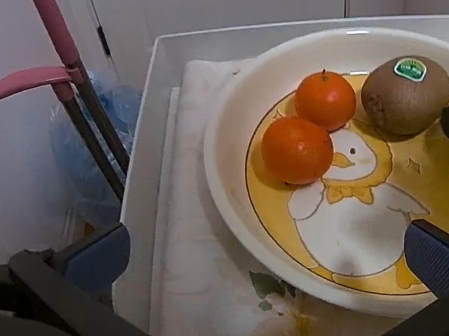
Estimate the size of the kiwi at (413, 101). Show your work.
Real span ≈ 4.5 cm
Opposite edges: (385, 63), (430, 124)
Span in pixels = √((430 − 385)² + (124 − 63)²) = 76 px
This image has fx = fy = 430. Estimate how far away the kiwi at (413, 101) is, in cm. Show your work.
Distance from the camera = focal length × real span / span in pixels = 430 × 4.5 / 76 = 25.5 cm
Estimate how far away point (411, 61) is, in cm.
24.7
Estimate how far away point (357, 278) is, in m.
0.194
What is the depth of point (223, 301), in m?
0.189
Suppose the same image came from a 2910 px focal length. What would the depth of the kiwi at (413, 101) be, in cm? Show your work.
Distance from the camera = focal length × real span / span in pixels = 2910 × 4.5 / 76 = 172.3 cm
